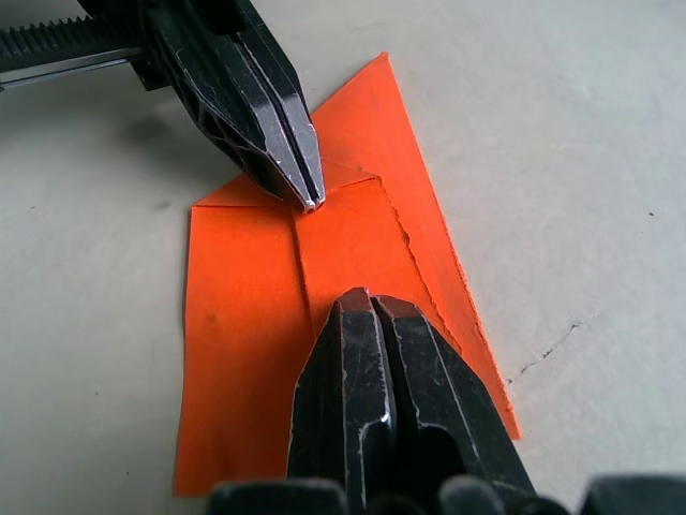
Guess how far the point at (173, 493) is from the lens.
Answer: Approximately 8.9 centimetres.
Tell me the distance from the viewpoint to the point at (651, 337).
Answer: Approximately 10.4 centimetres.
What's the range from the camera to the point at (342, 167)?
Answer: Approximately 13.2 centimetres.
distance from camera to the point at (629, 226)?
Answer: Approximately 12.1 centimetres.
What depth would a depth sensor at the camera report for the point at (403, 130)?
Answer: Approximately 14.0 centimetres.
